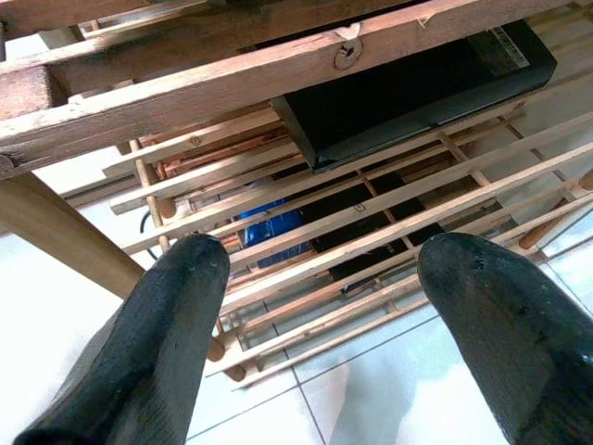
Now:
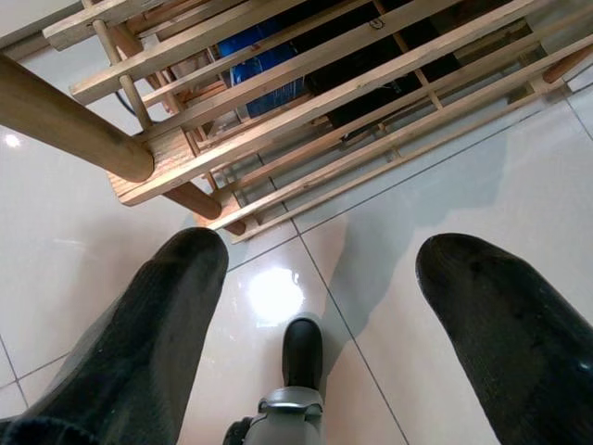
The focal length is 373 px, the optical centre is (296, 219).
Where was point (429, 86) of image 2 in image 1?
[415, 249]
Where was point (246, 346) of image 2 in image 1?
out of view
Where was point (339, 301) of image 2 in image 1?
out of view
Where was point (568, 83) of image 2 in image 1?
[542, 250]
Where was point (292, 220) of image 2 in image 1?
[292, 368]
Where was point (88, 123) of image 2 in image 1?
[134, 272]
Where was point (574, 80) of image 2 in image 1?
[546, 247]
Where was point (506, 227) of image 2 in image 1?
hidden
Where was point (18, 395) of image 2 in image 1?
out of view
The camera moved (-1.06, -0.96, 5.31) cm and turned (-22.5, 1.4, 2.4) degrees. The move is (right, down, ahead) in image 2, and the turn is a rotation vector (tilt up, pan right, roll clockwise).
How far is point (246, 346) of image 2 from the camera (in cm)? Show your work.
Same point in image 1: out of view, so can't triangulate
Estimated depth: about 64.4 cm
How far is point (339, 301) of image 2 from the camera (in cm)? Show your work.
Same point in image 1: out of view, so can't triangulate
Estimated depth: about 65.0 cm
